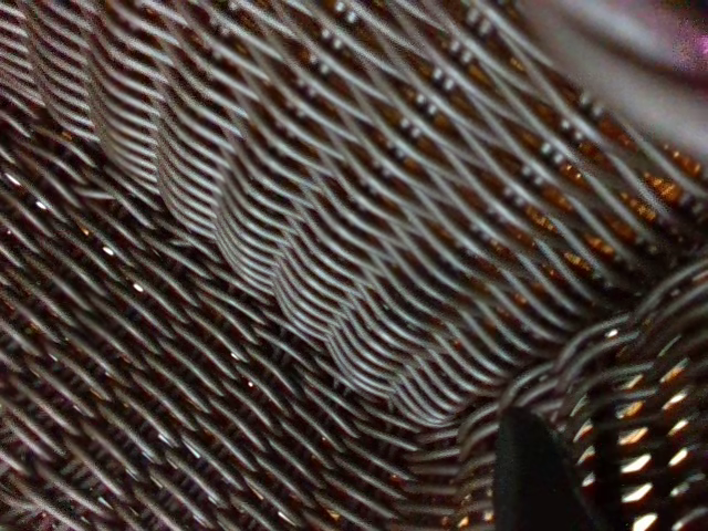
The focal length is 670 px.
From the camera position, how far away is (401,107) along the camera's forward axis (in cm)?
17.5

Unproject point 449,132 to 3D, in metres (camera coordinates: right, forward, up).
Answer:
(0.026, 0.172, 0.036)

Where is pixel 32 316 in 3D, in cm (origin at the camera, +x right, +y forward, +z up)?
(-10.4, 22.5, -1.5)

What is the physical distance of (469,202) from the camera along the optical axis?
177mm

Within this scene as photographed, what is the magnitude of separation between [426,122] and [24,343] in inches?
5.77

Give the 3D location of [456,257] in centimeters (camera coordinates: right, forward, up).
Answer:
(3.0, 18.8, 0.4)

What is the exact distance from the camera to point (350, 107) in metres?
0.180

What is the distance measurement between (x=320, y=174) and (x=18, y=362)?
11.4cm

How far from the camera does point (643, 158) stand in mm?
155

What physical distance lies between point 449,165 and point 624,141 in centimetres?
4.2

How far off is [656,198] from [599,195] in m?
0.013

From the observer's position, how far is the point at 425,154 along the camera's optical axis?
176 mm

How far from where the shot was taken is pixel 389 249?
195 millimetres

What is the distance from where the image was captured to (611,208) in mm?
163

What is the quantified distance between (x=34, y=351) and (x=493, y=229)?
5.95 inches

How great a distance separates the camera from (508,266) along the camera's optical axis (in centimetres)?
18.1

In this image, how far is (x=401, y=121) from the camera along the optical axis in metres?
0.177

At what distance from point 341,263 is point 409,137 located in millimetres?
48
